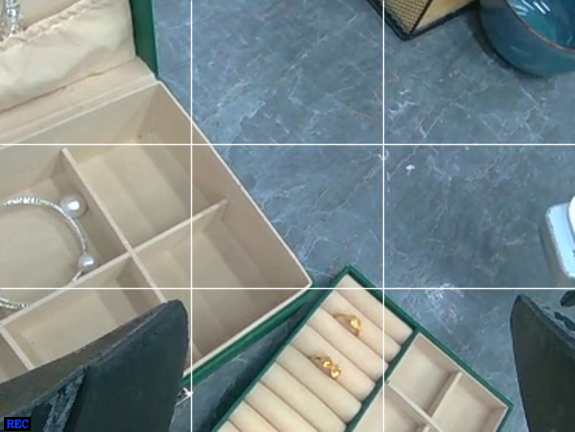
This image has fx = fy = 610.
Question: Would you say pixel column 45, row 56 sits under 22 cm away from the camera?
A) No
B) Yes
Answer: A

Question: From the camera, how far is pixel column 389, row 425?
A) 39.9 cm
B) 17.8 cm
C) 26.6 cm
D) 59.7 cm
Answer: A

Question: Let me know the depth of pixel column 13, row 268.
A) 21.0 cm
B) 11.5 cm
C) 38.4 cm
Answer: C

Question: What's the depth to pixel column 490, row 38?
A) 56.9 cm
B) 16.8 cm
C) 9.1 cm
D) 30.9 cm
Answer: A

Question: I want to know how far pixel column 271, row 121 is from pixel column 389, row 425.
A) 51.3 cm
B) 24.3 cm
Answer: B

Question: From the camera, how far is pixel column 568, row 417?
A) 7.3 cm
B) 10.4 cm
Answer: B

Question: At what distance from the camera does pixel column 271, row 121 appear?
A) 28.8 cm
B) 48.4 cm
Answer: B

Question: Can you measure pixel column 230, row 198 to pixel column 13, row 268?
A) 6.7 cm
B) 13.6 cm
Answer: B

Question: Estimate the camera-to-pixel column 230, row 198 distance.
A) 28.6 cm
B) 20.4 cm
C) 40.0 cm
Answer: C

